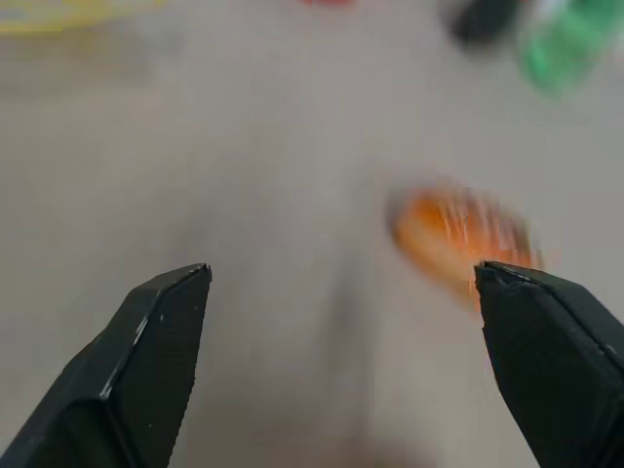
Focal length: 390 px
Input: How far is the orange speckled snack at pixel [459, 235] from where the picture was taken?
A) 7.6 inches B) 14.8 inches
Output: A
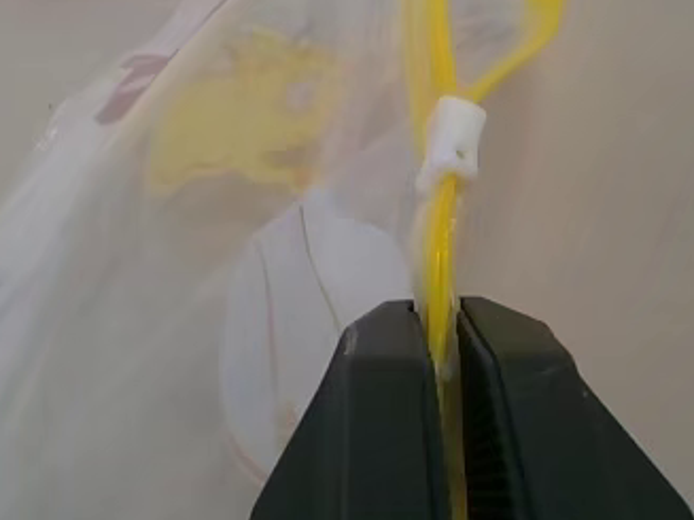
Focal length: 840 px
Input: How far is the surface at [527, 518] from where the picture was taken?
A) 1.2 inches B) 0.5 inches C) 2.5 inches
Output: C
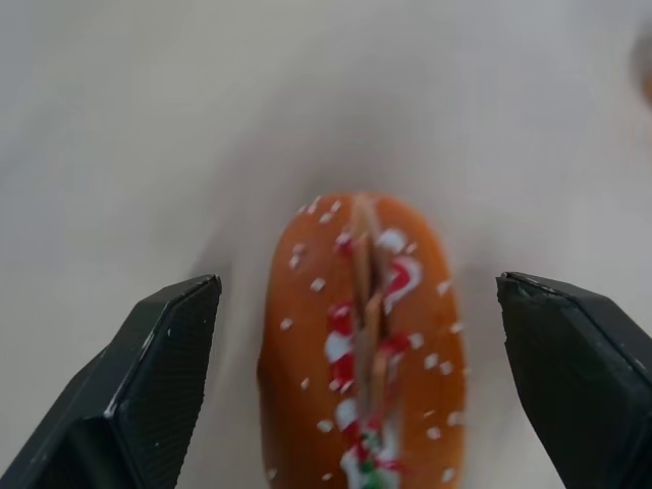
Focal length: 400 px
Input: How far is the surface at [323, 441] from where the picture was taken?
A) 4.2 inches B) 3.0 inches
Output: B
